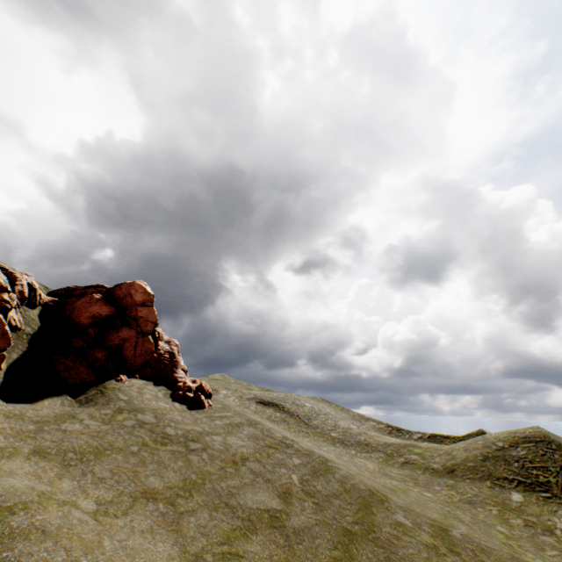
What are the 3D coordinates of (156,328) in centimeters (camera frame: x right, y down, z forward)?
(-1224, 472, 2769)

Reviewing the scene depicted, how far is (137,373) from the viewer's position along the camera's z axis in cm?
2278

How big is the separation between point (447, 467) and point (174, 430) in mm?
26808

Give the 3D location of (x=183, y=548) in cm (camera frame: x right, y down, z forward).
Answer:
(-324, 885, 930)

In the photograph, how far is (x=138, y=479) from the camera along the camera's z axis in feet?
38.7

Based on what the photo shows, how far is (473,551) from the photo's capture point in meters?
13.6

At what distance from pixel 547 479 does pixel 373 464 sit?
1386 cm

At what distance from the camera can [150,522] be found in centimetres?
983

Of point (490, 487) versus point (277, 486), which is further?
point (490, 487)

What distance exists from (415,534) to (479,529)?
7.27 meters

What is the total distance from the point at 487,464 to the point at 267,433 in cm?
2227

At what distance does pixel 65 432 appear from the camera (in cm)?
1281

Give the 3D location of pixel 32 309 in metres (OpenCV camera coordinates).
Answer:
(-17.59, 2.02, 19.86)

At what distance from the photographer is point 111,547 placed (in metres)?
7.98

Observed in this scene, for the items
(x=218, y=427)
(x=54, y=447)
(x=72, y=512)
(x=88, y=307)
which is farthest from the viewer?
(x=88, y=307)

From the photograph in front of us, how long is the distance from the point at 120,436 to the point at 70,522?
21.7 ft

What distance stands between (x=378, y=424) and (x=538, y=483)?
3370cm

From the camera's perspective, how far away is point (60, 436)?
12.3 meters

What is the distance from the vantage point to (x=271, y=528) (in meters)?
11.6

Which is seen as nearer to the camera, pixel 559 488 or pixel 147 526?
pixel 147 526

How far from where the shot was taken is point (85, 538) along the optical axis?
25.5ft

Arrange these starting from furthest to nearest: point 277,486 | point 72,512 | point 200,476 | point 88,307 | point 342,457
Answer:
point 342,457 > point 88,307 > point 277,486 > point 200,476 > point 72,512

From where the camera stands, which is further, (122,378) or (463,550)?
(122,378)
